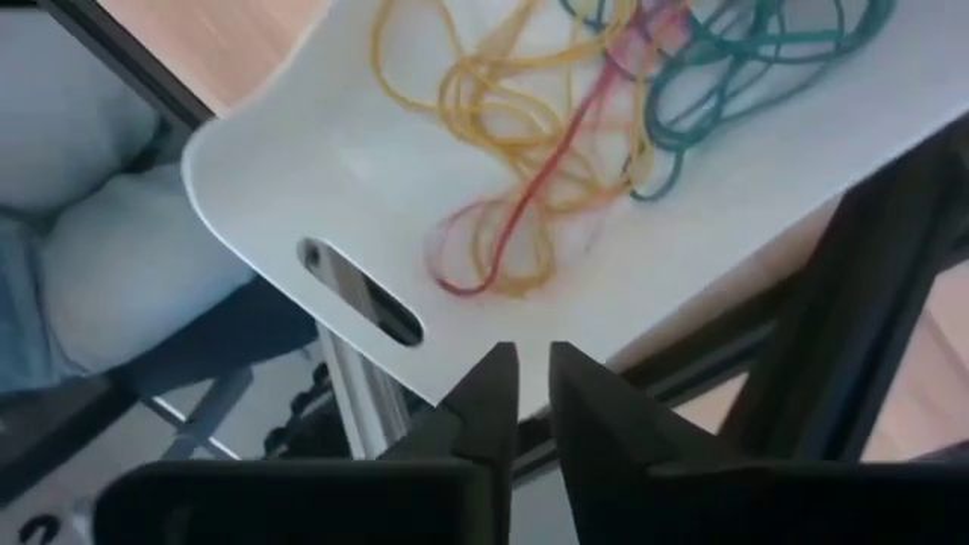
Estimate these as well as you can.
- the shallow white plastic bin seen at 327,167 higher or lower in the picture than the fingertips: Higher.
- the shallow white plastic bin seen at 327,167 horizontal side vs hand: Left.
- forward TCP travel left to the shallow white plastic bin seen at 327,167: 12 cm.
